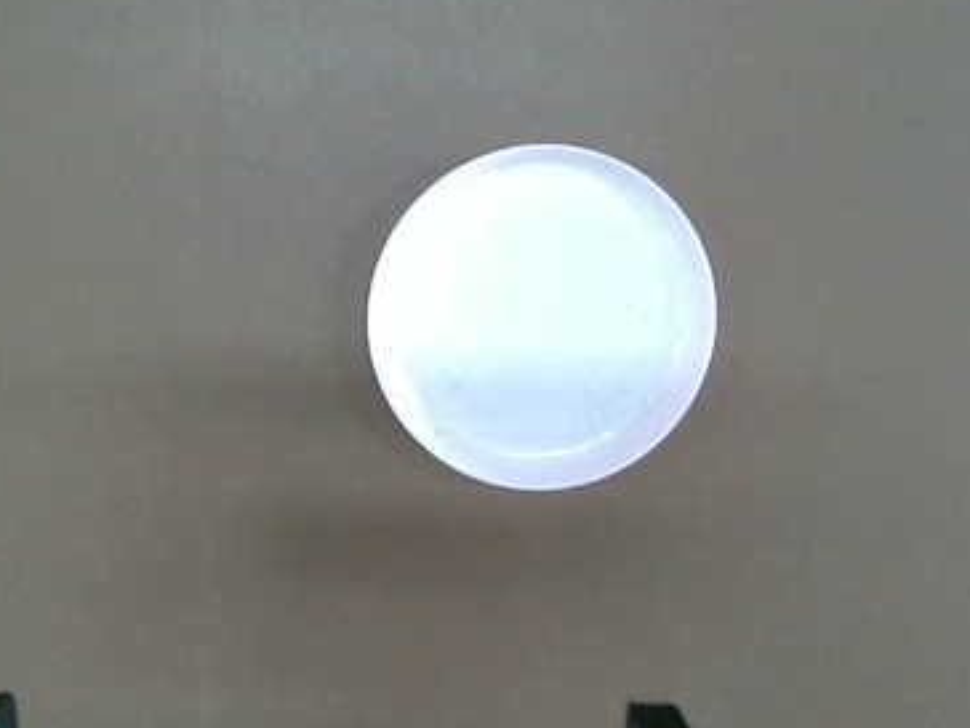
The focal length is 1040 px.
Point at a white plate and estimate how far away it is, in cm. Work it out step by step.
Pixel: (542, 300)
Opposite edges: (419, 440), (665, 193)
Apparent size = √((665 - 419)² + (440 - 193)²) = 349 px
Real size ≈ 18.5 cm
Depth = focal length × real size / apparent size = 1040 × 18.5 / 349 = 55.1 cm
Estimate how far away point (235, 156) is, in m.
0.55
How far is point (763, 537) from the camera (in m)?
0.58
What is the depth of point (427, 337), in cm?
56.0
